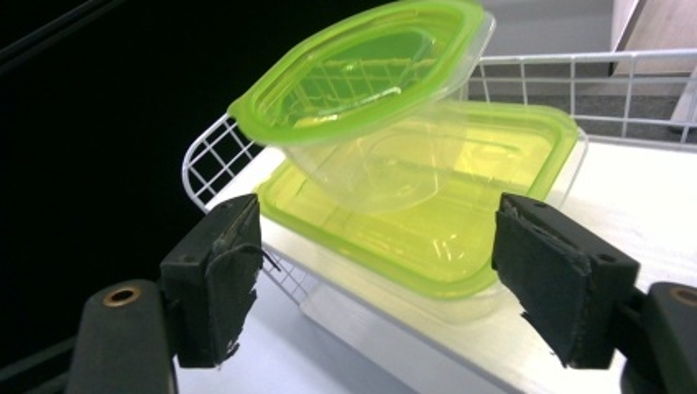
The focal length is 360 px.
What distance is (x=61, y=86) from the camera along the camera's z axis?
890 millimetres

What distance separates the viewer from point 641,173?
0.592ft

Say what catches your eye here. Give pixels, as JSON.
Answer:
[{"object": "flat rectangular box", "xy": [461, 214]}, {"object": "smaller box", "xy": [369, 74]}]

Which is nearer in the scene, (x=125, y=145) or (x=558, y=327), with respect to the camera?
(x=558, y=327)

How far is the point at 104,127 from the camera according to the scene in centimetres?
97.4

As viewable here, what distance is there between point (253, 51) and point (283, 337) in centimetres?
104.4

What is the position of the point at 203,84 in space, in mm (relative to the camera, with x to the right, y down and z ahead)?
(-457, -354, 1123)

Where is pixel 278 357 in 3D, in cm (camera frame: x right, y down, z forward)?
(-8.2, 19.1, 42.4)

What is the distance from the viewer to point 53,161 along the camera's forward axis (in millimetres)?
918

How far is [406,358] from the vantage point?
1.144 ft

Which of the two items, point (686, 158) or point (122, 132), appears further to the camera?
point (122, 132)

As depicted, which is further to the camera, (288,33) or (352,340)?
(288,33)

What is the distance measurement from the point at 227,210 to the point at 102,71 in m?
1.104

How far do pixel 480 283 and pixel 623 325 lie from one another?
5.2 centimetres

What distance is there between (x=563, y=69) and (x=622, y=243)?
67.67 inches

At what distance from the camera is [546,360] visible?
14.2 cm

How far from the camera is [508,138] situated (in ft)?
0.589

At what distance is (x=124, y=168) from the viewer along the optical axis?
1.035 metres
